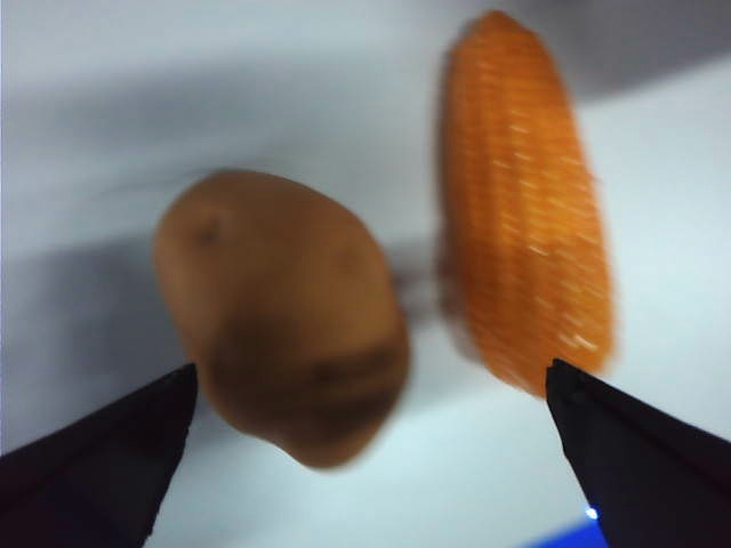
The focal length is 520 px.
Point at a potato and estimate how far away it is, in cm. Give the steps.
Location: (287, 314)
Edges: (188, 355), (388, 273)
Span in pixels = √((388 - 188)² + (355 - 273)²) = 216 px
True span ≈ 6.7 cm
Depth = focal length × true span / span in pixels = 520 × 6.7 / 216 = 16.1 cm
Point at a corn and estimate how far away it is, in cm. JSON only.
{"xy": [527, 228], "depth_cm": 17.9}
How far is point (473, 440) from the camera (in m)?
0.22
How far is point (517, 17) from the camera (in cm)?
23.4
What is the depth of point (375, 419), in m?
0.16
